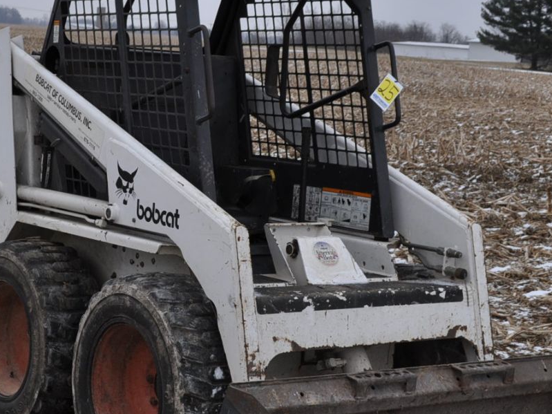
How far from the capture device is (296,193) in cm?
518

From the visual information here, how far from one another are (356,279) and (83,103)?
4.36 ft

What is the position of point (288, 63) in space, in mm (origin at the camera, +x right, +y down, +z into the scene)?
(51, -617, 5236)

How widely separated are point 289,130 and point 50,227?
1.11 metres

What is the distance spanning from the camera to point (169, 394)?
13.0ft

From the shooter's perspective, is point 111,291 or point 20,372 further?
point 20,372

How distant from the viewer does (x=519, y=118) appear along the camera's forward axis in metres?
18.9

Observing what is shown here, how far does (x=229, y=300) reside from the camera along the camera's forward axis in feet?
12.9

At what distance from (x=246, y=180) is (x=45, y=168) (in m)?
0.97

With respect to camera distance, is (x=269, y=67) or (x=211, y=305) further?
(x=269, y=67)

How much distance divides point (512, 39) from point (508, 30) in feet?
2.78

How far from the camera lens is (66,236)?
518 centimetres

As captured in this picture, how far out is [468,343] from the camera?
14.7 feet

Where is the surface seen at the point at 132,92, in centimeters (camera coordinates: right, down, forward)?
(-59, -47, 492)

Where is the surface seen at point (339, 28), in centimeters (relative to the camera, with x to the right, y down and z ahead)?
(27, -75, 515)

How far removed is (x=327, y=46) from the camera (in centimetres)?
517

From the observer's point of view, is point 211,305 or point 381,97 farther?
point 381,97

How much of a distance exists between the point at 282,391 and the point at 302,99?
1.88m

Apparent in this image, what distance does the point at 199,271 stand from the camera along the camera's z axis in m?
4.10

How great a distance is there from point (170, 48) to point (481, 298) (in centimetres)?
153

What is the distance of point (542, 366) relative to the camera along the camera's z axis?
4294 millimetres
